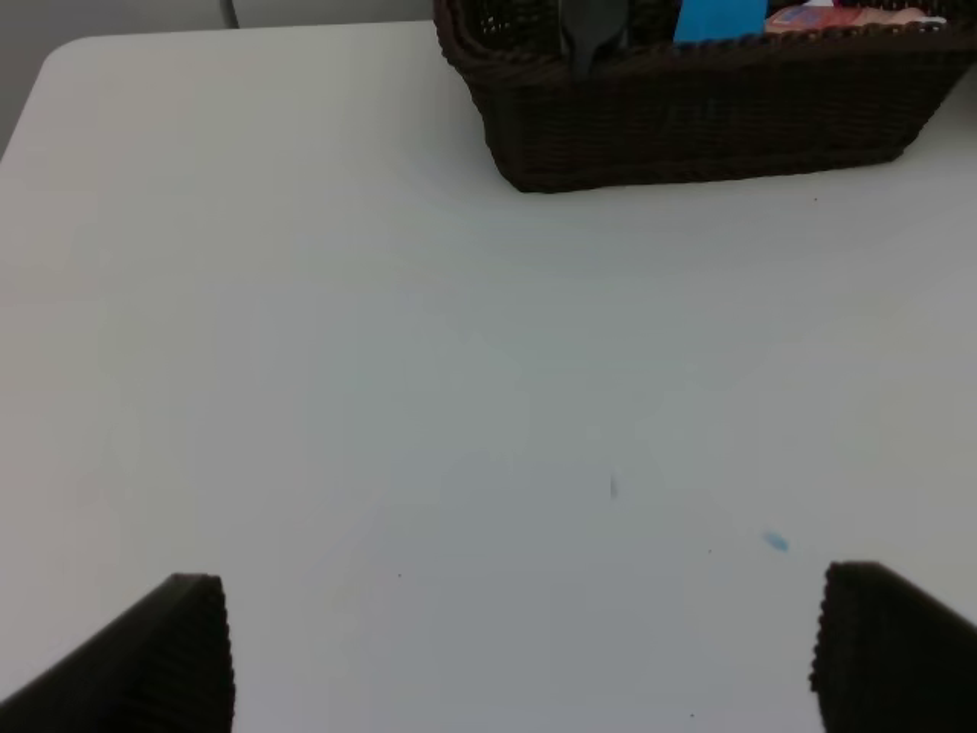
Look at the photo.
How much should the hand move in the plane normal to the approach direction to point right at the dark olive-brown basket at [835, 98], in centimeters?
right: 17 cm and up: 2 cm
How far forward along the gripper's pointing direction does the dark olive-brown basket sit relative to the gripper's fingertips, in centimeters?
40 cm
